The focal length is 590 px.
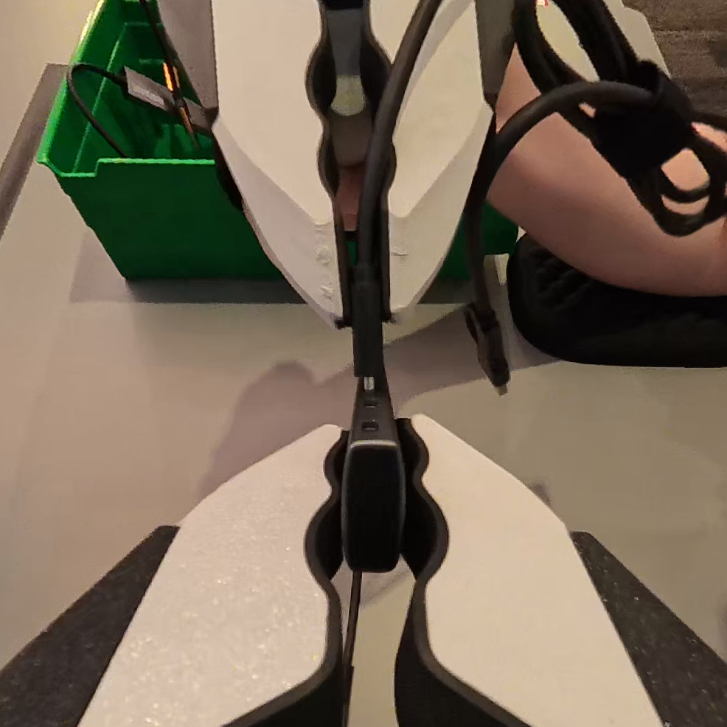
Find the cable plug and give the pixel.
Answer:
(366, 310)

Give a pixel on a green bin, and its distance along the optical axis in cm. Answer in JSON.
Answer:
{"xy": [134, 203], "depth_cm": 40.2}

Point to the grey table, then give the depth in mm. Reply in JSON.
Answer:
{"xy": [632, 487], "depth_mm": 353}

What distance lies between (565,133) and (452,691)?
35.5 centimetres

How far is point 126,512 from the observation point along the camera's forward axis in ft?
1.14

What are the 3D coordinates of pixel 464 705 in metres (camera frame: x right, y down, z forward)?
(0.012, 0.039, 0.062)

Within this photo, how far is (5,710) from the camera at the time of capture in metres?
0.06

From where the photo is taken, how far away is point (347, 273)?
0.452 ft

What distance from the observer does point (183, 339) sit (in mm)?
428

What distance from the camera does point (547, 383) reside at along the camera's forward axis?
0.40 m

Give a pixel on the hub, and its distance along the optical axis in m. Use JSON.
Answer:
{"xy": [371, 494], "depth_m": 0.092}

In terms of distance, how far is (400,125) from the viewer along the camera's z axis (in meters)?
0.15

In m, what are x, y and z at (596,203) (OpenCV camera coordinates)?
(0.141, -0.092, 0.375)

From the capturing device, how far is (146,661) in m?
0.07

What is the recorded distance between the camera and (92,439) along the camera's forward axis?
37.7cm
